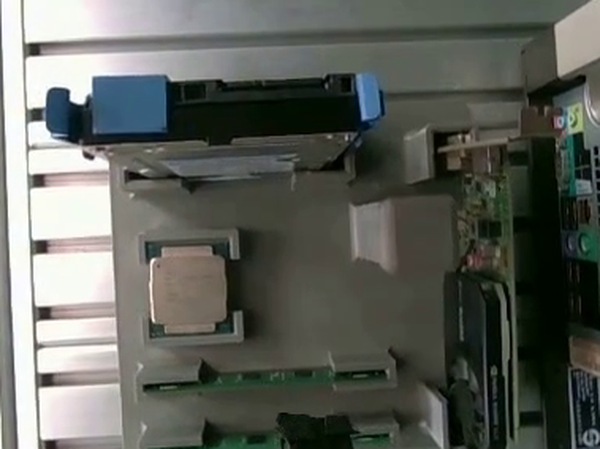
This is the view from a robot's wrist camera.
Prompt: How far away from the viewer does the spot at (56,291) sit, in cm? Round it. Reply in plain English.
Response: The range from the camera to the spot at (56,291) is 37cm.

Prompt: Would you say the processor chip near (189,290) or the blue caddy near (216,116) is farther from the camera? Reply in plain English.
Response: Comparing how far the processor chip near (189,290) and the blue caddy near (216,116) are from the camera, the farther is the processor chip.

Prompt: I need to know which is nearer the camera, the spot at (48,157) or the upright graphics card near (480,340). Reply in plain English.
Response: Comparing how far the spot at (48,157) and the upright graphics card near (480,340) are from the camera, the nearer is the upright graphics card near (480,340).

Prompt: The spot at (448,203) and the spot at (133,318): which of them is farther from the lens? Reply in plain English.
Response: Of the pair the spot at (448,203) and the spot at (133,318), the one farther out is the spot at (133,318).

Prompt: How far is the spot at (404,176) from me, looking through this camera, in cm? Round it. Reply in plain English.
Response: Along the camera's viewing axis, the spot at (404,176) is 38cm out.

